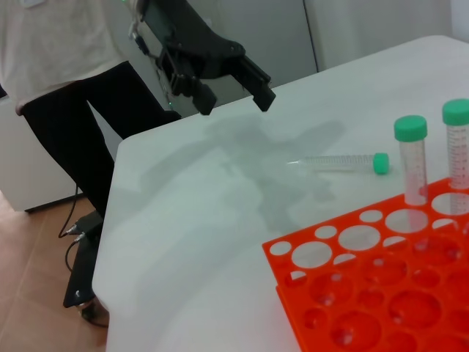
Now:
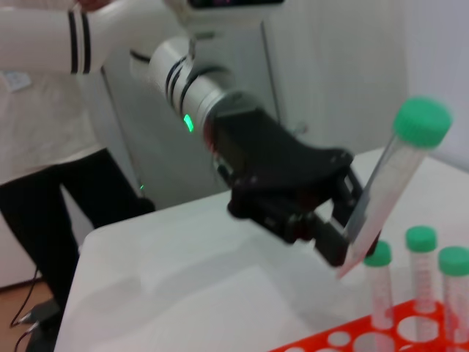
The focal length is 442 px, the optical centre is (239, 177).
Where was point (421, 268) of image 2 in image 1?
[458, 142]
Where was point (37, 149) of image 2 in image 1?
[59, 64]
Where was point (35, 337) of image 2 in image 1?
[83, 246]
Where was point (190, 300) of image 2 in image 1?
[223, 196]
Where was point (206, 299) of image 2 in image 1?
[238, 195]
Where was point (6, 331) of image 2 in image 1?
[55, 242]
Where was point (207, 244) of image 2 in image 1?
[236, 145]
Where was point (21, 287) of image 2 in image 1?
[65, 203]
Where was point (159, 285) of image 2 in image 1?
[192, 185]
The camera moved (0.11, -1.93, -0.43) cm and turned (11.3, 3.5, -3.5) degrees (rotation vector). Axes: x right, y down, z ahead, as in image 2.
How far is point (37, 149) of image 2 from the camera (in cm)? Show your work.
Same point in image 1: (59, 64)
Lens distortion: small
Corrected for the turn = (59, 64) rotated by (-11.3, -3.5, 3.5) degrees = (38, 140)
Shift in y = 140 - 149 = -9 px, too small to triangulate
Estimated depth ≈ 127.6 cm
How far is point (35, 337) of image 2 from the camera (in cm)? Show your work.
Same point in image 1: (83, 246)
Lens distortion: small
Corrected for the turn = (83, 246) rotated by (-11.3, -3.5, 3.5) degrees = (36, 331)
Shift in y = 331 - 337 = -6 px, too small to triangulate
Estimated depth ≈ 196.0 cm
